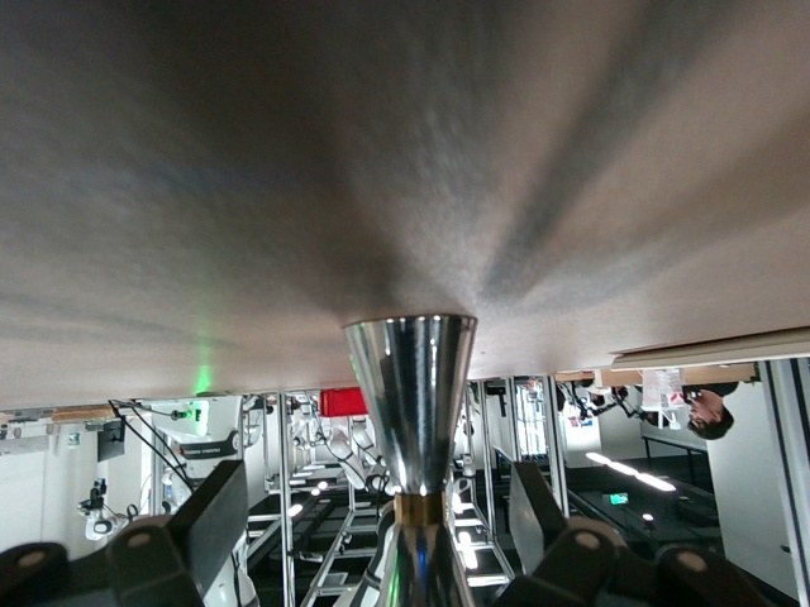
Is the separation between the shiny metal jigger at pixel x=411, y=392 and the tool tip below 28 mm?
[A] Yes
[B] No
B
